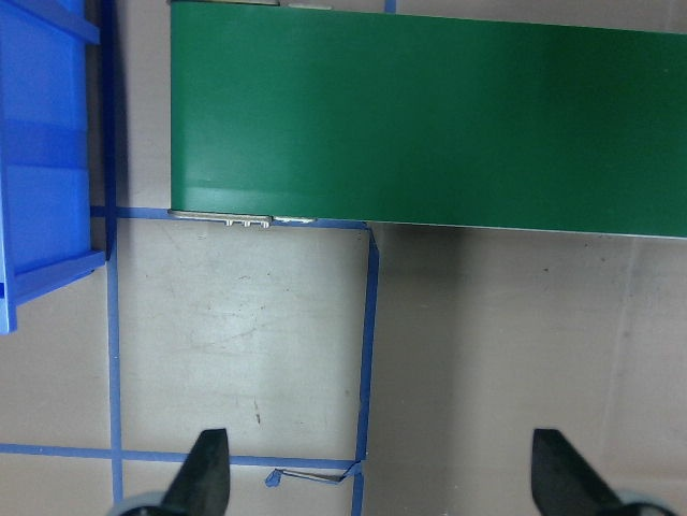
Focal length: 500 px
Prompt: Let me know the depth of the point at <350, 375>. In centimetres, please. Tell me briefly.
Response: From the lens, the point at <350, 375> is about 48.0cm away.

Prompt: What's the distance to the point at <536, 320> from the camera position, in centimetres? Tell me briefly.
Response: The point at <536, 320> has a depth from the camera of 47.3cm.

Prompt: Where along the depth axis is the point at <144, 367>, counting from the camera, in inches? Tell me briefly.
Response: The estimated depth of the point at <144, 367> from the camera is 18.8in.

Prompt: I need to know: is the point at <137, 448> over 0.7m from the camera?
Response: Nope.

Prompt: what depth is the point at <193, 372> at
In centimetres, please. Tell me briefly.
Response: In this image, the depth of the point at <193, 372> is roughly 47.8cm.

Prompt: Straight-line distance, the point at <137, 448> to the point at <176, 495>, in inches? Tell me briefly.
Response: Measured in 3D, the distance from the point at <137, 448> to the point at <176, 495> is 17.1in.

